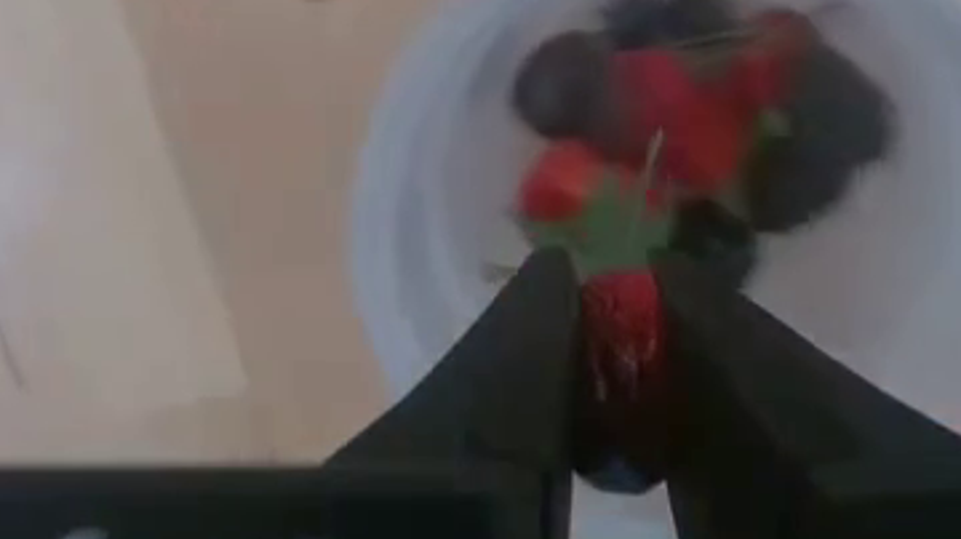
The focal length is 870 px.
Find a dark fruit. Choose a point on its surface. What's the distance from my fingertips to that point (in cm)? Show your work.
Where the fingertips would meet: pixel (620, 304), depth ~ 10.9 cm
Dark fruit: pixel (559, 94), depth ~ 20.4 cm
Ahead = object depth - fingertip depth = 20.4 - 10.9 = 9.5 cm
Right of the fingertips ~ -0.5 cm
Down from the fingertips ~ -3.3 cm
Straight-line distance = sqrt(ahead**2 + right**2 + down**2) = sqrt(9.5**2 + (-0.5)**2 + (-3.3)**2) = 10.1 cm
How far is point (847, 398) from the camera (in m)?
0.07
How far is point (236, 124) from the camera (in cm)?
21.7
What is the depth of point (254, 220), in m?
0.22
